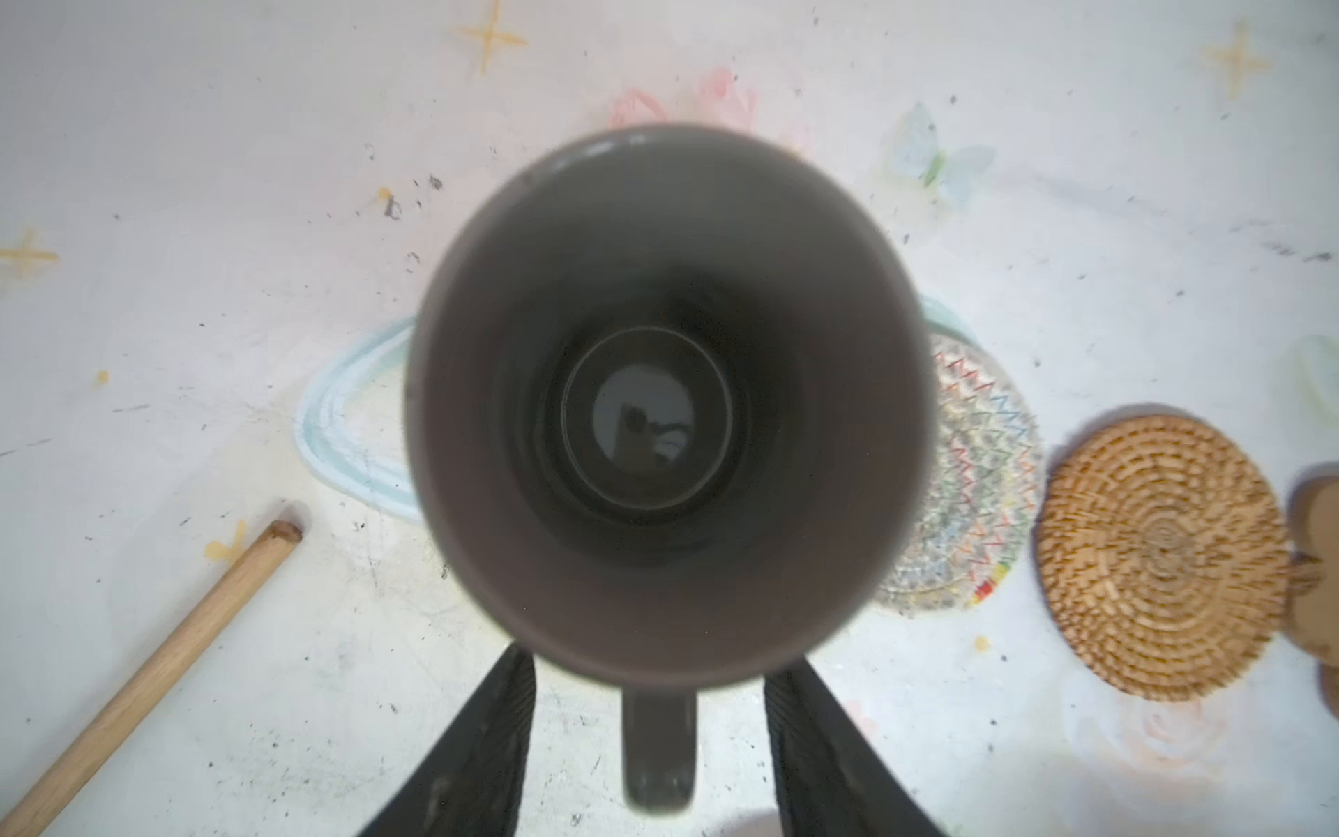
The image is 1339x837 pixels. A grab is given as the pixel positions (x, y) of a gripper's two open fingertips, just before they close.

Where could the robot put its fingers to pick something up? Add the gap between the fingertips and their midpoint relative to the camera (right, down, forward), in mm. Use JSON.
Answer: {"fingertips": [[546, 362], [750, 473]], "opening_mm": 90, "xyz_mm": [-2, 5, 185]}

